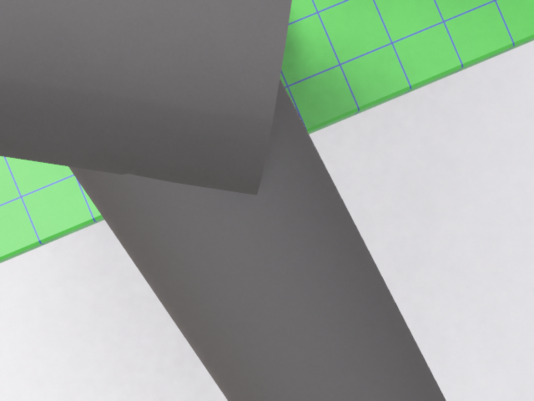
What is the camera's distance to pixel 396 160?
5.824 ft

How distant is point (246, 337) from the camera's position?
19.33 inches

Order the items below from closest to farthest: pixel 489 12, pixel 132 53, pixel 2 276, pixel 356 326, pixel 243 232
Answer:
pixel 132 53, pixel 243 232, pixel 356 326, pixel 489 12, pixel 2 276

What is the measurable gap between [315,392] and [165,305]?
0.216ft

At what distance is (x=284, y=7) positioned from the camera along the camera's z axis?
15.59 inches

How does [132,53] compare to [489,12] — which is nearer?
[132,53]

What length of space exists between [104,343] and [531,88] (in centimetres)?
65.3

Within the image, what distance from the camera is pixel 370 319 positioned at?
1.682 feet

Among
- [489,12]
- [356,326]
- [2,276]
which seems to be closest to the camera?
[356,326]

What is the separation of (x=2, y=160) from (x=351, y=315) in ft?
1.383

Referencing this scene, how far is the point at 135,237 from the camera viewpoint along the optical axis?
1.531 feet

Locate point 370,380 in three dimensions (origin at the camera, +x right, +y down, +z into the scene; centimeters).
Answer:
(4.0, 6.9, 52.0)

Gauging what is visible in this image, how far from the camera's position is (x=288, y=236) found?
0.469m

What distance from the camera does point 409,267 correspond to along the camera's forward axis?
5.799ft

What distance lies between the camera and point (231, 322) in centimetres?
48.6

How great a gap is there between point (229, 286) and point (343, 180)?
4.274ft

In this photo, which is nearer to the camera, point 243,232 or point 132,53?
point 132,53

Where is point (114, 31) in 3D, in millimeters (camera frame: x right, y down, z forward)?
(-44, -49, 394)

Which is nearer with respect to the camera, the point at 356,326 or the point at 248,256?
the point at 248,256

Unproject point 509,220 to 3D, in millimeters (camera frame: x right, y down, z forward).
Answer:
(319, 27, 1778)

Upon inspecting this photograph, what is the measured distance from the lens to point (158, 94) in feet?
1.316

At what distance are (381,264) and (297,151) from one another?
1309 mm

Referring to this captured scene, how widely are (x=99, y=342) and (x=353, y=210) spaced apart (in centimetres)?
37.1
